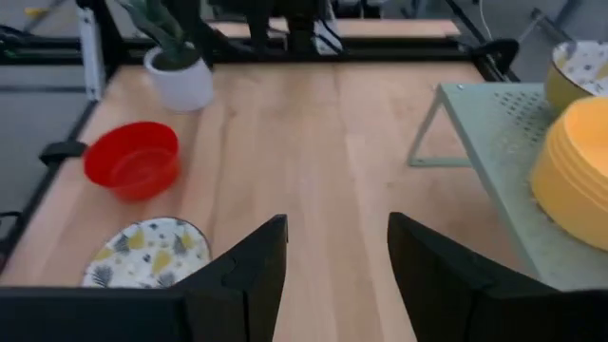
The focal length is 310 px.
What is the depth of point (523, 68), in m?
2.146
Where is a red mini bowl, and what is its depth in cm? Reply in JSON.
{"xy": [131, 162], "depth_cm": 44.6}
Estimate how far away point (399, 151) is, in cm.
47.4
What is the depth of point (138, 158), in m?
0.451
